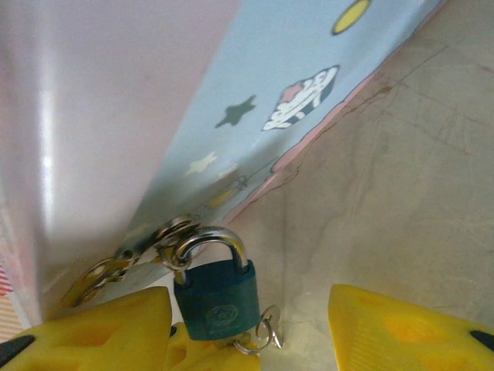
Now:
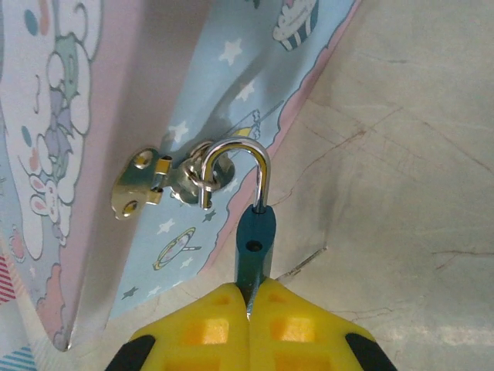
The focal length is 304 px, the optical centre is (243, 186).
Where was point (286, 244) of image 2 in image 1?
[296, 233]
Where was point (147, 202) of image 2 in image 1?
moved
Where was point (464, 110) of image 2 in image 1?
out of view
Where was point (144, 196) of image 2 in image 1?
moved
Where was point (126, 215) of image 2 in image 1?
moved
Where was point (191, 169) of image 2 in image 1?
moved
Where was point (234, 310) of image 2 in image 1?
moved
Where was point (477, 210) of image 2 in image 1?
out of view
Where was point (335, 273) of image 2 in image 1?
[356, 269]
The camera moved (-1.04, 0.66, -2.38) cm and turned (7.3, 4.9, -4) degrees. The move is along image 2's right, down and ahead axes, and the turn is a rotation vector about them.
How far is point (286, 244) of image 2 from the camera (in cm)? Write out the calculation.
In image 1: (296, 233)
Lens distortion: small
Corrected for the turn = (296, 233) rotated by (-7.3, -4.9, 4) degrees = (266, 276)
Shift in y = 276 − 244 = 32 px
Pixels from centre = 276 − 186 = 90 px
Depth = (focal length × move down − pixels from centre × move ahead) ÷ shift = (304 × 0.66 − 90 × (-2.38)) ÷ 32 = (200.64 − (-214.2)) ÷ 32 = 414.84 ÷ 32 = 13.0 cm
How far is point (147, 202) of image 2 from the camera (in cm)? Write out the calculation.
In image 1: it moved, so can't triangulate
Depth by eye ≈ 8.4 cm
